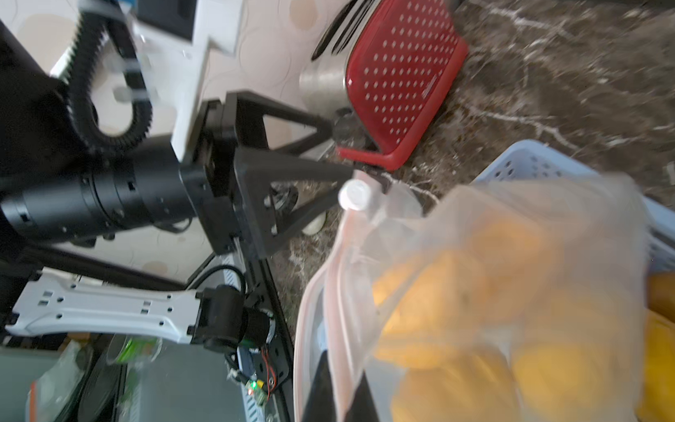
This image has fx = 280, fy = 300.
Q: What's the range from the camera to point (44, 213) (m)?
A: About 0.159 meters.
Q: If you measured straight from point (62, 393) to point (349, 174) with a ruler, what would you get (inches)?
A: About 65.2 inches.
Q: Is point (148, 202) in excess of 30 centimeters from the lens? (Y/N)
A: N.
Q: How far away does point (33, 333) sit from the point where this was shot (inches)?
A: About 12.8 inches.
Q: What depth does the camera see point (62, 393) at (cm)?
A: About 114.7 centimeters.
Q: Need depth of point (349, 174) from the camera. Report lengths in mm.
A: About 175 millimeters.
